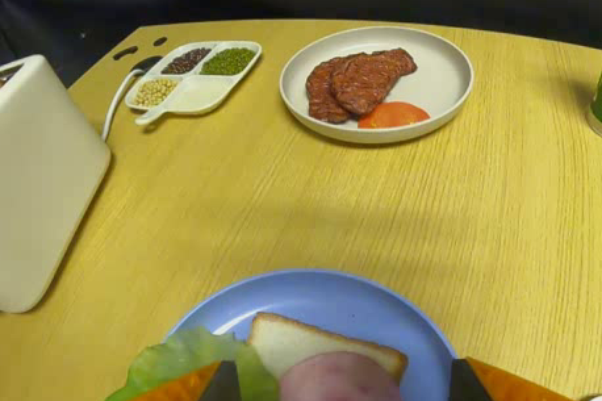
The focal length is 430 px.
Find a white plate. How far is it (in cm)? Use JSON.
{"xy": [433, 90], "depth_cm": 43.0}
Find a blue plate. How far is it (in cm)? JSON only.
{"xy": [321, 296], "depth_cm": 27.7}
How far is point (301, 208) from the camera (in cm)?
34.9
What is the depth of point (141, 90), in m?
0.477
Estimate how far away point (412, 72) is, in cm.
45.2
